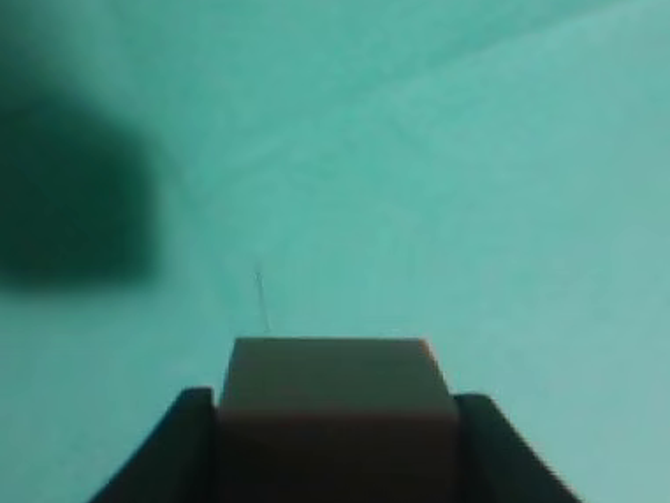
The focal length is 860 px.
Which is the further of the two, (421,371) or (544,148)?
(544,148)

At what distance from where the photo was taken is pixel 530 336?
0.211 m

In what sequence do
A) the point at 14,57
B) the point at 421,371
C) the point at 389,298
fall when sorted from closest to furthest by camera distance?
the point at 421,371 < the point at 14,57 < the point at 389,298

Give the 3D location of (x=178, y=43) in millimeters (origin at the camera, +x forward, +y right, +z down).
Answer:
(181, -33, -44)

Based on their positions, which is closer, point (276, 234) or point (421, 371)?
point (421, 371)

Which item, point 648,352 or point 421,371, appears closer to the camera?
point 421,371

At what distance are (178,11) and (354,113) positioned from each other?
0.044m

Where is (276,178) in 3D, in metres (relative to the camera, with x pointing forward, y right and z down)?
(0.191, -0.013, -0.016)

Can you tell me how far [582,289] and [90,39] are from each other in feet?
0.419

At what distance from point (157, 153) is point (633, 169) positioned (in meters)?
0.113

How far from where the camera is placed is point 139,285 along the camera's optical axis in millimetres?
189

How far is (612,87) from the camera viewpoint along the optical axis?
20.3 centimetres

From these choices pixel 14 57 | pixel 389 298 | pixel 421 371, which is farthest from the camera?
pixel 389 298

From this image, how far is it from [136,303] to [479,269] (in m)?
0.079

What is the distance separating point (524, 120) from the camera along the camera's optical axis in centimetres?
20.0

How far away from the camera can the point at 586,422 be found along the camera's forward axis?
0.220 meters

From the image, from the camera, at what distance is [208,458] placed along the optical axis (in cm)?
10.7

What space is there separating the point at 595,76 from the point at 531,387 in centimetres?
7.7

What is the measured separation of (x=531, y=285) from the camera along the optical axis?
0.682 feet

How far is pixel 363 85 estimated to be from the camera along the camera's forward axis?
19.0cm

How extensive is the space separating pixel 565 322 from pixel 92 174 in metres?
0.116

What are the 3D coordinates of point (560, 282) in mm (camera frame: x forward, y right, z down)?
(209, 54, 7)

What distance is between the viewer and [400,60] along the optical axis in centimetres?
19.1
